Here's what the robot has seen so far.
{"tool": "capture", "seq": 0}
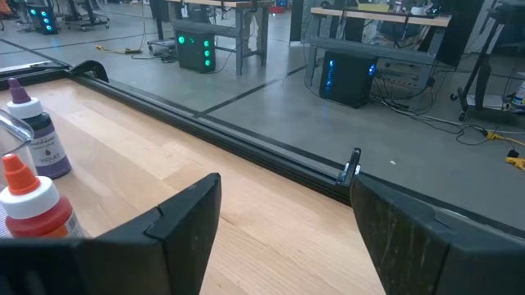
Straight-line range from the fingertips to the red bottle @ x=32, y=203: 167 mm.
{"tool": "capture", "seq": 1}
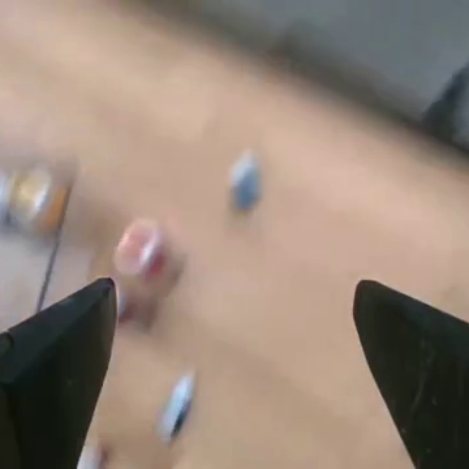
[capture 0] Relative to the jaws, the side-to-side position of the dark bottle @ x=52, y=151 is 257 mm left.
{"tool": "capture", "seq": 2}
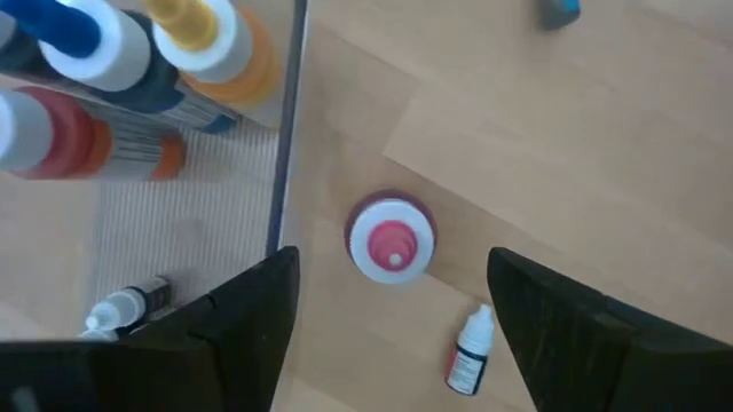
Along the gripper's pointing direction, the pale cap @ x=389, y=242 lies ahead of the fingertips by 6 mm.
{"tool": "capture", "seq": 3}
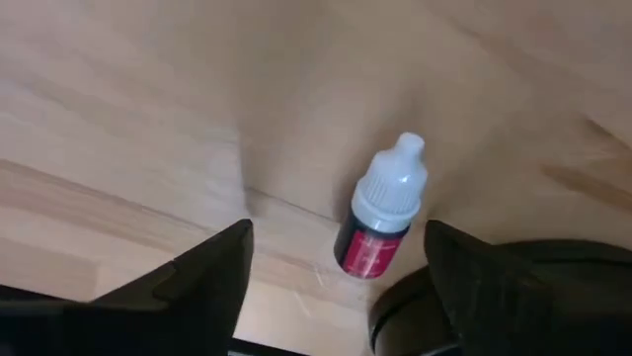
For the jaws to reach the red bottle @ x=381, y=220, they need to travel 6 mm right, 17 mm up and 25 mm back.
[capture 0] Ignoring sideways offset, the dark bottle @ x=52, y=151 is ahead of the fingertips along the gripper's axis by 190 mm.
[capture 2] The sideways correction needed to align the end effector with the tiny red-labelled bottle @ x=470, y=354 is 46 mm right.
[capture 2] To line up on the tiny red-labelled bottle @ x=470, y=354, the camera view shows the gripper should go down.
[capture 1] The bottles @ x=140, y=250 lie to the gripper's left.
